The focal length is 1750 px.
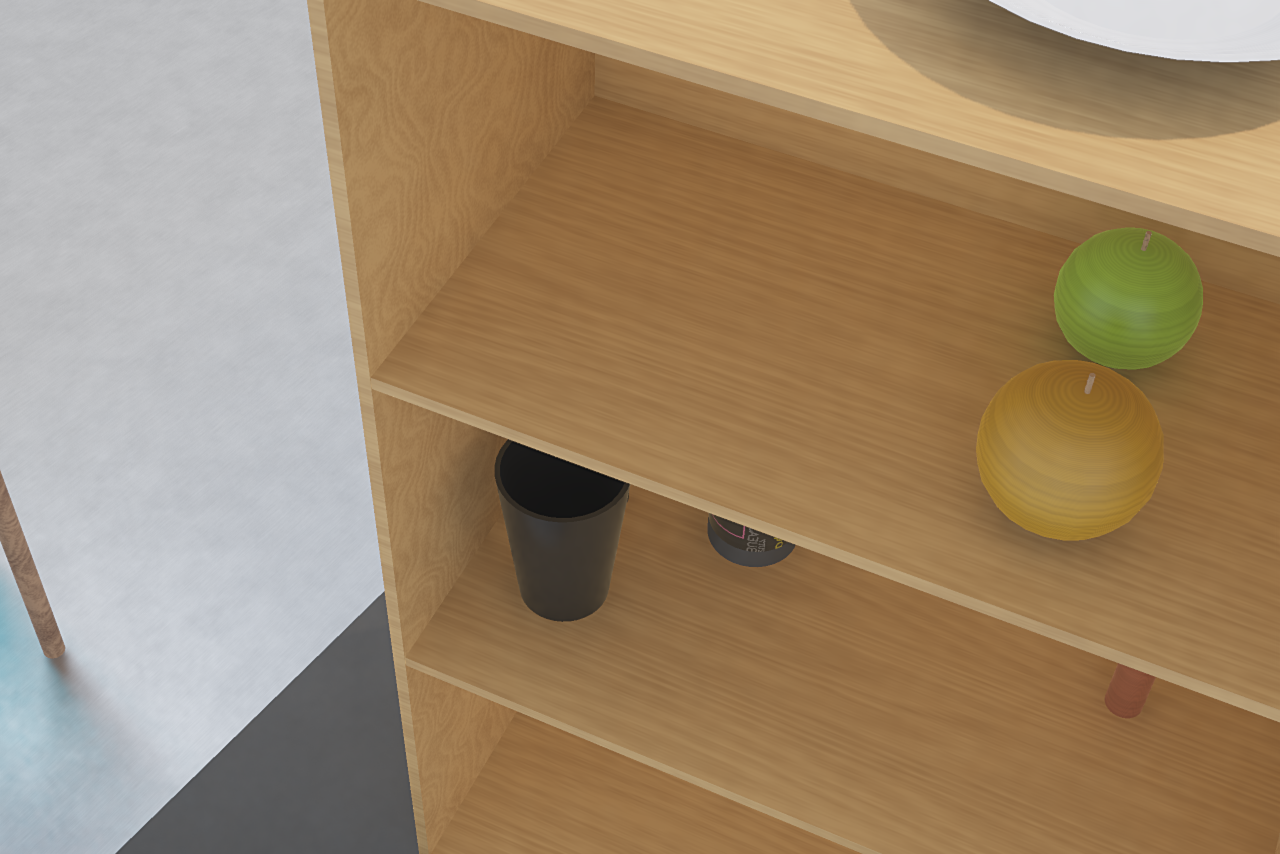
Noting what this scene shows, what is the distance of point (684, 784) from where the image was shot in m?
1.22

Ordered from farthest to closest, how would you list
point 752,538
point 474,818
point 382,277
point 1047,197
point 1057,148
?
1. point 474,818
2. point 752,538
3. point 1047,197
4. point 382,277
5. point 1057,148

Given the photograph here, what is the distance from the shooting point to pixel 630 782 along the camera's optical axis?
3.989 feet

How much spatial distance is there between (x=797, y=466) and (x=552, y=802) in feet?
1.60

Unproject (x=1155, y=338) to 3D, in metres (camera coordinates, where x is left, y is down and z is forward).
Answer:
(-0.239, -0.041, 0.811)

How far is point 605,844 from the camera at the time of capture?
118.3 centimetres

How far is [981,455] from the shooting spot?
759 mm

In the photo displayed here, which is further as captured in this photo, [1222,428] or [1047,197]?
[1047,197]

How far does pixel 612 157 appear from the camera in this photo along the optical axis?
949 mm

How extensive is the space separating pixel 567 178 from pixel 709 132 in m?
0.09

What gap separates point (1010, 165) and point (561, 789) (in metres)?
0.73

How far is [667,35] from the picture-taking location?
24.92 inches

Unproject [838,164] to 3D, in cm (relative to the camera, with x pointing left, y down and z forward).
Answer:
(-10.7, -14.2, 94.5)

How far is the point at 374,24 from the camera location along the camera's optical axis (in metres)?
0.72

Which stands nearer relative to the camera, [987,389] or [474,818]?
[987,389]

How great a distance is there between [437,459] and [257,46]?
94.52 inches

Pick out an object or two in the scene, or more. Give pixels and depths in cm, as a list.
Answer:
- cup (559, 548): 95.9 cm

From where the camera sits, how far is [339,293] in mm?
2735
